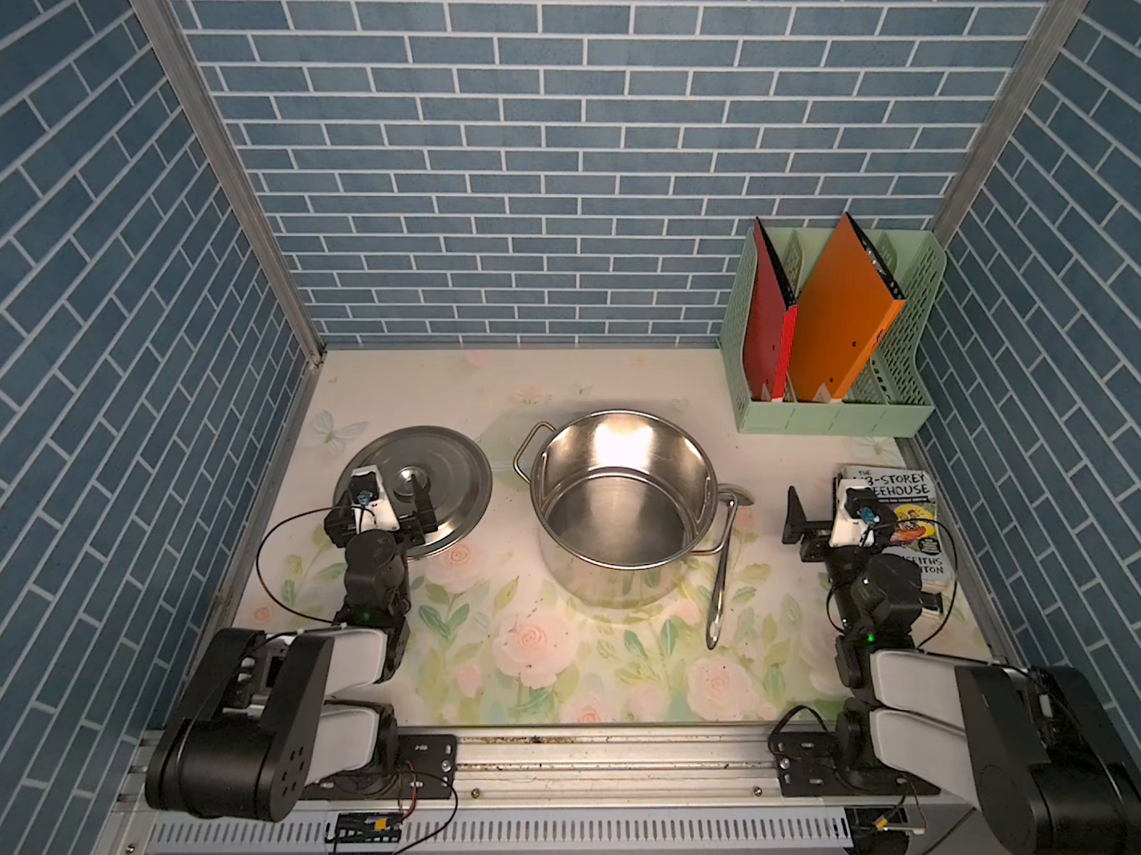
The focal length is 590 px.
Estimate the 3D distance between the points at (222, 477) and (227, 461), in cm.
3.1
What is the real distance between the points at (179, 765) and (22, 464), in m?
0.389
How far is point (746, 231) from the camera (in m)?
1.050
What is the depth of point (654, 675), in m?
0.824
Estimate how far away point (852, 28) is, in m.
0.812
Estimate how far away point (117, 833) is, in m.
0.715
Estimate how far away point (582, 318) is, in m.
1.211
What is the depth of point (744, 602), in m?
0.893
